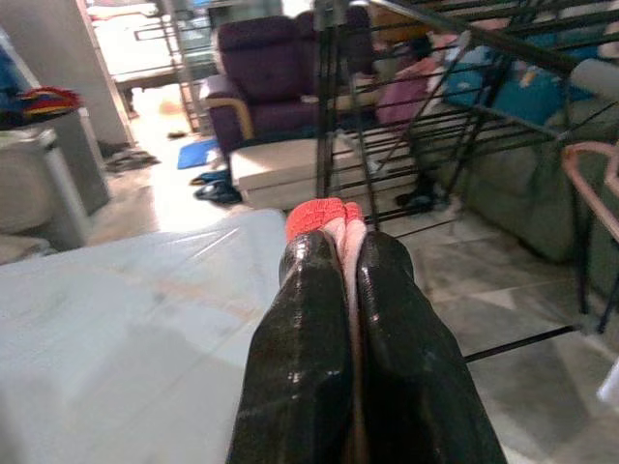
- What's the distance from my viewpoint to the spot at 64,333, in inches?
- 11.9 in
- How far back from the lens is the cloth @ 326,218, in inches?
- 4.0 in
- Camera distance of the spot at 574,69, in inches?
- 14.7 in
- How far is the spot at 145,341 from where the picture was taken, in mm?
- 286 mm
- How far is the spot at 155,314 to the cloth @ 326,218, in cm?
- 25.3 cm
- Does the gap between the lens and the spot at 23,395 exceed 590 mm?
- no
